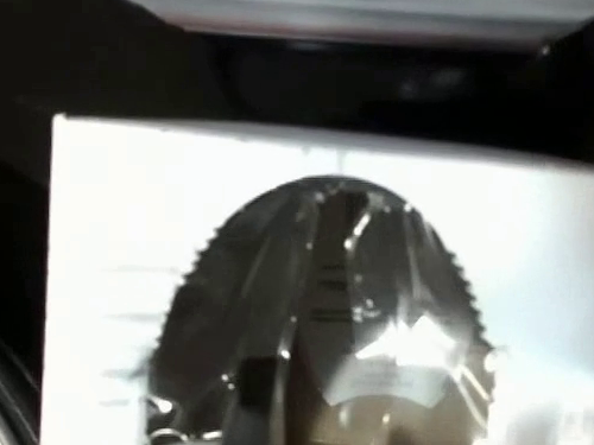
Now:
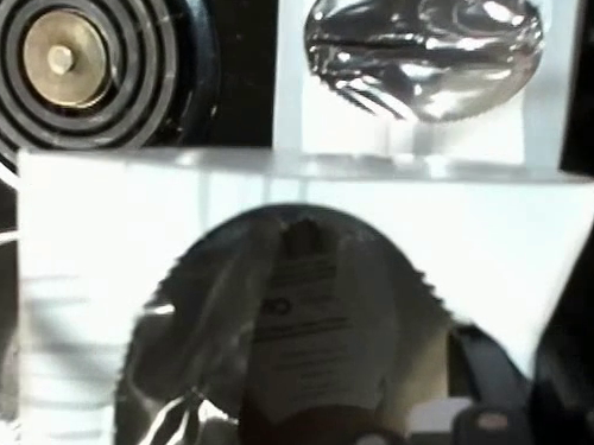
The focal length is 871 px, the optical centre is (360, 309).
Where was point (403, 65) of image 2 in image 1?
out of view
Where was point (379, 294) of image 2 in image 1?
moved
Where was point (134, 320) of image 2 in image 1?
moved
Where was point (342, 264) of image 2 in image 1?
moved
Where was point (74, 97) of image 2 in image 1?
out of view
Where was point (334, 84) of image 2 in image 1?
out of view
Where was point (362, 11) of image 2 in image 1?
out of view
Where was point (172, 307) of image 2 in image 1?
moved
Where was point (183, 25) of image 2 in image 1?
out of view
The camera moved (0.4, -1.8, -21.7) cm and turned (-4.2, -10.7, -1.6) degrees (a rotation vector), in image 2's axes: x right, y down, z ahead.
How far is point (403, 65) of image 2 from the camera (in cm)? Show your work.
Same point in image 1: out of view, so can't triangulate
Depth ≈ 35.3 cm
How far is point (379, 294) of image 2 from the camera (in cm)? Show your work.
Same point in image 1: it moved, so can't triangulate
Depth ≈ 16.8 cm
